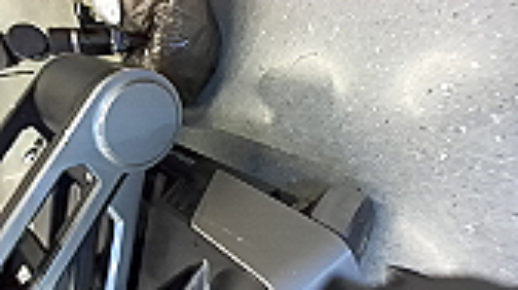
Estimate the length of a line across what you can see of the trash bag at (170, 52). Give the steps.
Actual span ≈ 14.8 cm
Edge pixels: (137, 52), (217, 52)
Apparent span = 217 - 137 = 80 px
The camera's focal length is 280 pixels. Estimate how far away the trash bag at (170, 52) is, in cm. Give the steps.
Depth = focal length · actual span / apparent span = 280 · 14.8 / 80 = 51.8 cm
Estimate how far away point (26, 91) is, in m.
0.34
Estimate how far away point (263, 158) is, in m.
0.56
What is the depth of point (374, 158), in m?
0.43
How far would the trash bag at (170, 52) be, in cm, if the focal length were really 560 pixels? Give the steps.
Depth = focal length · actual span / apparent span = 560 · 14.8 / 80 = 103.6 cm
